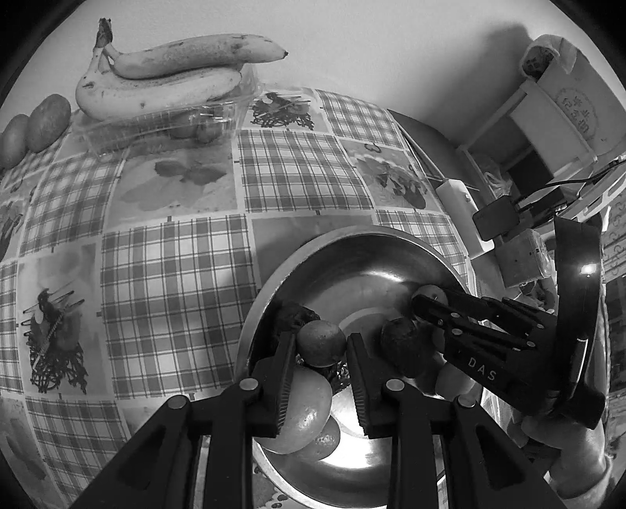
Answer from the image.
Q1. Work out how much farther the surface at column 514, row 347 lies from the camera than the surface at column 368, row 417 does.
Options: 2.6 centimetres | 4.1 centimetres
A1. 4.1 centimetres

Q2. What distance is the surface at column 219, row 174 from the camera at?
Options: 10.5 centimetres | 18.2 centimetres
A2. 18.2 centimetres

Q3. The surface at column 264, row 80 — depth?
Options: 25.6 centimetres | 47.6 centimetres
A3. 25.6 centimetres

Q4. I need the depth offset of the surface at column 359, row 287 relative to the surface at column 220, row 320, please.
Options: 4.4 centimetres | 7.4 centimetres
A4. 4.4 centimetres

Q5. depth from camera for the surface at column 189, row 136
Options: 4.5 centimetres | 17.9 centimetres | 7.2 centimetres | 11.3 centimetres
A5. 17.9 centimetres

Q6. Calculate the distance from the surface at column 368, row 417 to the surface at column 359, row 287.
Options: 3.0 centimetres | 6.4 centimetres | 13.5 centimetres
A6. 13.5 centimetres

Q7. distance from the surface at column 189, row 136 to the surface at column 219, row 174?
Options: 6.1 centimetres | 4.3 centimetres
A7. 6.1 centimetres

